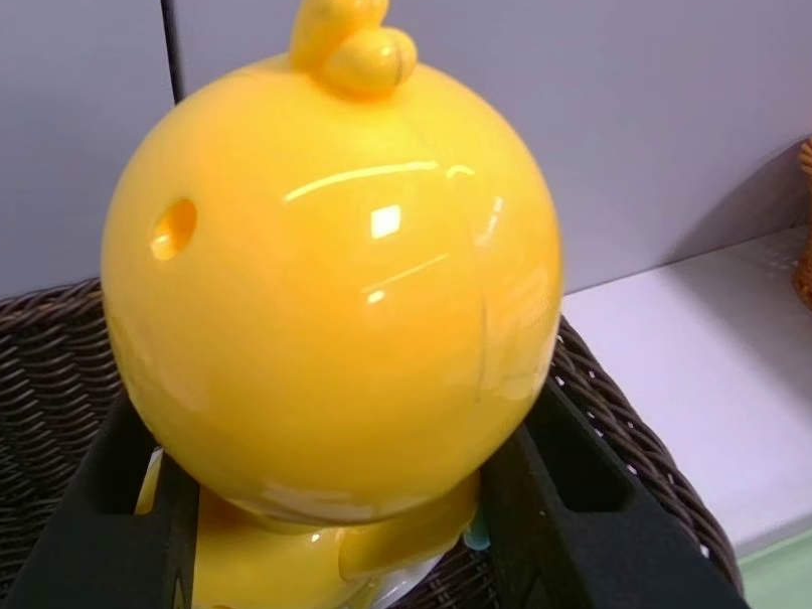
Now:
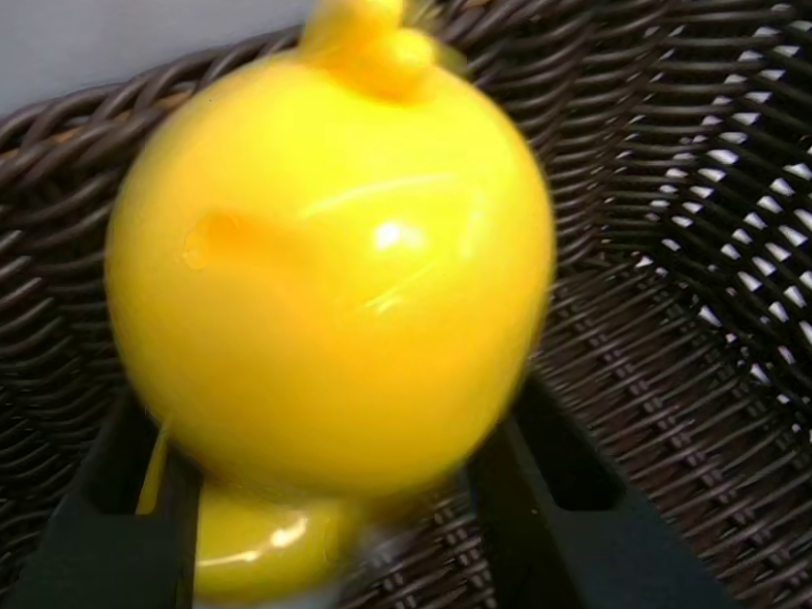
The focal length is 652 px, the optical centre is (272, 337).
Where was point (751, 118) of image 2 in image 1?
hidden
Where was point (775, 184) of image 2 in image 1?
hidden
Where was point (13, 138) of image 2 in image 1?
[20, 306]
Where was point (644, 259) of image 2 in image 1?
hidden
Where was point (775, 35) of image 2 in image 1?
hidden
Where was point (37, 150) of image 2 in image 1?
[30, 312]
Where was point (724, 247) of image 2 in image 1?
hidden
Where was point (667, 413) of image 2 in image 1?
hidden
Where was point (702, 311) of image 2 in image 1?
hidden
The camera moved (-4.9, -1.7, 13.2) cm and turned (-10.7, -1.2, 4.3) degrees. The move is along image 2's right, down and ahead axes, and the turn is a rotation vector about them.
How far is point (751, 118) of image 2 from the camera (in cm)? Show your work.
In image 1: hidden, so can't triangulate
Estimated depth ≈ 16.1 cm
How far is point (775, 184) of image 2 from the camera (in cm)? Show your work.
In image 1: hidden, so can't triangulate
Estimated depth ≈ 16.4 cm
